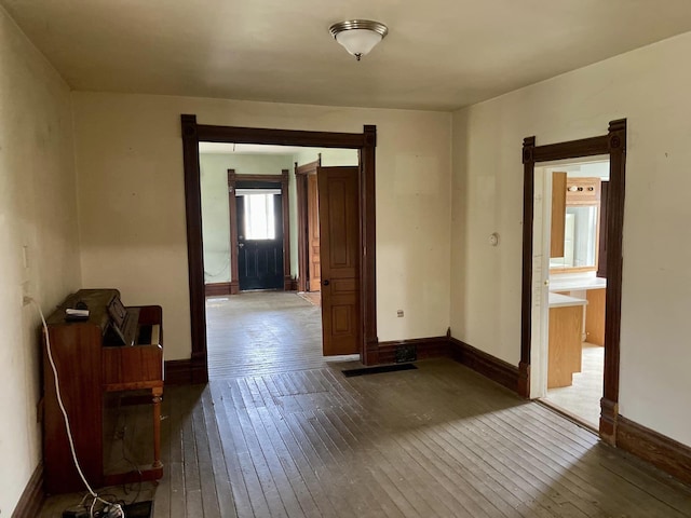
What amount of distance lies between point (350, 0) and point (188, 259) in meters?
2.85

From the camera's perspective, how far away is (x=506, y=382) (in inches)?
175

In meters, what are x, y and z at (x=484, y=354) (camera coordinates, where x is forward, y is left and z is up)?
(4.76, -1.32, -0.91)

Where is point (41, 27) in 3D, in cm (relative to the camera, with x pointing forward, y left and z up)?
(268, 163, 124)

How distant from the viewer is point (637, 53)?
10.1 ft

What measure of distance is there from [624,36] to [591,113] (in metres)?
0.67

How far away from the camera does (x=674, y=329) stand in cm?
296

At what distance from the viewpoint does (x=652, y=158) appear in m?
3.03

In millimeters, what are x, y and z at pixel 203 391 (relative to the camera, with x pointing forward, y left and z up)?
(4406, 1251, -1165)

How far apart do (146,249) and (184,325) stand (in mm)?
752

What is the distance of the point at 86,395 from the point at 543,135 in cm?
364

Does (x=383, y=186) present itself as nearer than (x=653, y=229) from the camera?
No

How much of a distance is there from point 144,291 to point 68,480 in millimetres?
1882

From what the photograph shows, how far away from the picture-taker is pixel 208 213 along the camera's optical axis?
9469 mm

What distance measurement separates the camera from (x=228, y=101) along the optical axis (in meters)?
4.47

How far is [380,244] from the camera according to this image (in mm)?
5074

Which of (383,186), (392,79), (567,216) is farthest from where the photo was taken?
(567,216)

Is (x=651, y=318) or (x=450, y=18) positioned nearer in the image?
(x=450, y=18)

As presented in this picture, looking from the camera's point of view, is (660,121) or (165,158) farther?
(165,158)

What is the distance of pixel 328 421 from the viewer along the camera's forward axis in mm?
3766

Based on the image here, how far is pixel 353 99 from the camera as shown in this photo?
4.54 metres

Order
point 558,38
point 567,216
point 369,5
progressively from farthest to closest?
point 567,216 → point 558,38 → point 369,5

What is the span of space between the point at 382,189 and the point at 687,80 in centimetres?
272
